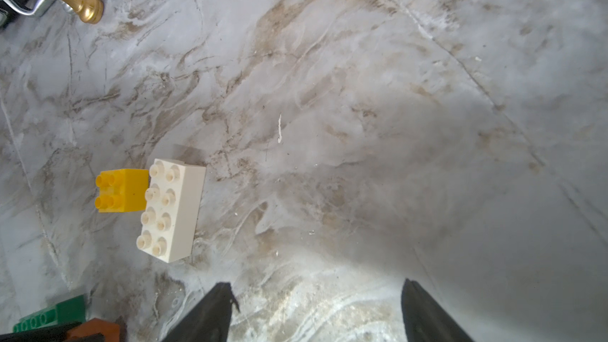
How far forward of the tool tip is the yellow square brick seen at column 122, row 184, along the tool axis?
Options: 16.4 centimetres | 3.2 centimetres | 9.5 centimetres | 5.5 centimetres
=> 9.5 centimetres
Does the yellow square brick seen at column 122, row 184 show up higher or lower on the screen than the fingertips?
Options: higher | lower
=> higher
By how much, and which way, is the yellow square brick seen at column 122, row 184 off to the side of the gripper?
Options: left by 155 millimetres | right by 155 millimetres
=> left by 155 millimetres
